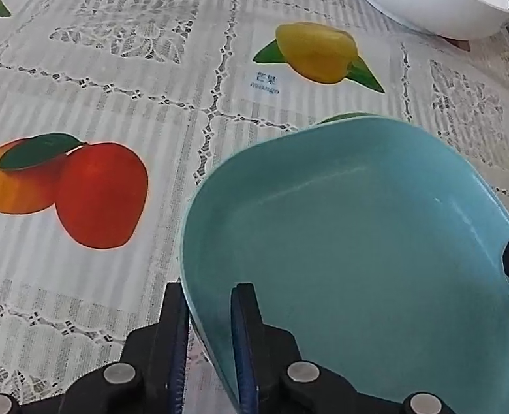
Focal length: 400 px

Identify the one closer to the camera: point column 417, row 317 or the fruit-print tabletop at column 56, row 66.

point column 417, row 317

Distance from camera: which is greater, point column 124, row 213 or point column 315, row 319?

point column 124, row 213

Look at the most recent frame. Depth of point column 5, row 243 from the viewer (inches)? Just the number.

5.7

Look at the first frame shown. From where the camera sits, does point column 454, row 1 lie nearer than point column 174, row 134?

No

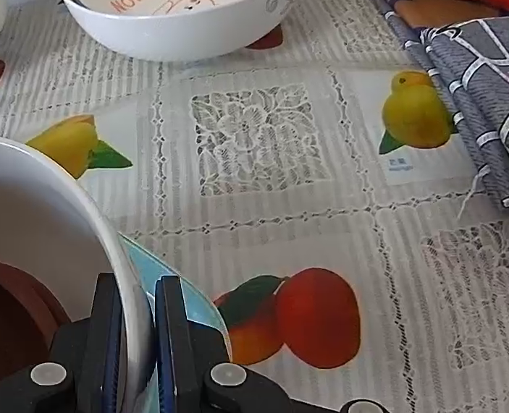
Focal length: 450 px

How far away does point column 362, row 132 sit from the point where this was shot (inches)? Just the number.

11.2

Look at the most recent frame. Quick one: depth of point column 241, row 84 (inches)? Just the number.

12.0

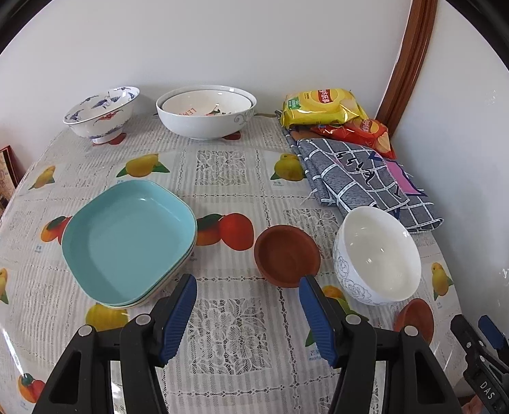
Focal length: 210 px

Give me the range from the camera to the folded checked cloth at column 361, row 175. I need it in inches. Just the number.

13.1

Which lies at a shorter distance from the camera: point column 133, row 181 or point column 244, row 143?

point column 133, row 181

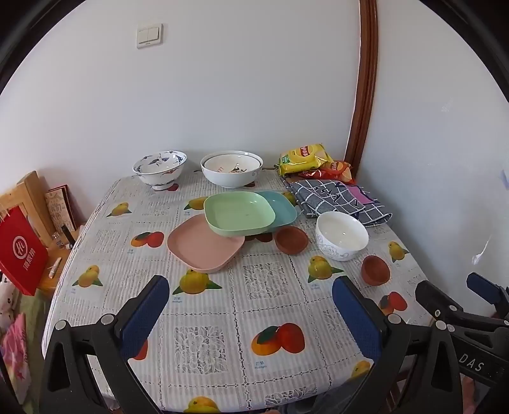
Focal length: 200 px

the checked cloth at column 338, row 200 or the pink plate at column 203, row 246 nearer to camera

pink plate

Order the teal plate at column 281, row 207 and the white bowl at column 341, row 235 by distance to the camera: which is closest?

white bowl

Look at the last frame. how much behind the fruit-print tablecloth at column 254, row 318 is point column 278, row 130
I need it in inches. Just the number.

15.1

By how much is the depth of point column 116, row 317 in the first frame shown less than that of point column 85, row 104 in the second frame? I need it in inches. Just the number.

6.2

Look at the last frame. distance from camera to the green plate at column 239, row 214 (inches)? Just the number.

17.5

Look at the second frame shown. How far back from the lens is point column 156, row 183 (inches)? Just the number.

10.5

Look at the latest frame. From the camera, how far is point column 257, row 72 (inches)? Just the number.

20.7

